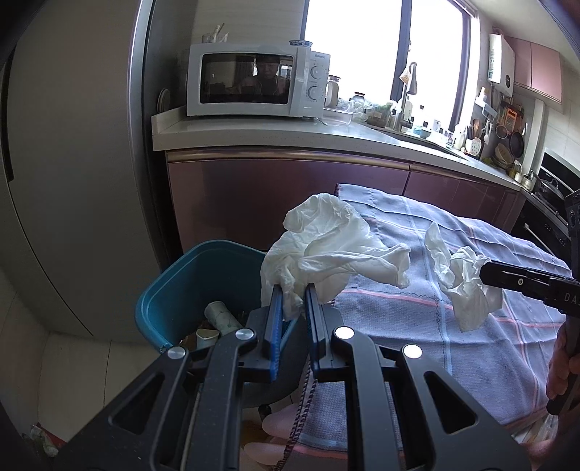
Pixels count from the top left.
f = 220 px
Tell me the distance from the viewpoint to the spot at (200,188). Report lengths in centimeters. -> approx. 51.7 cm
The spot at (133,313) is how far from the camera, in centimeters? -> approx. 58.1 cm
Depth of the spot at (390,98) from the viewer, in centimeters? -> approx. 113.9 cm
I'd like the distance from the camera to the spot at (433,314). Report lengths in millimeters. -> approx. 196 mm
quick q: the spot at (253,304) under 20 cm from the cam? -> no
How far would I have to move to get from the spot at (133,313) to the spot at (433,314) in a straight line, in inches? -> approx. 32.4 in
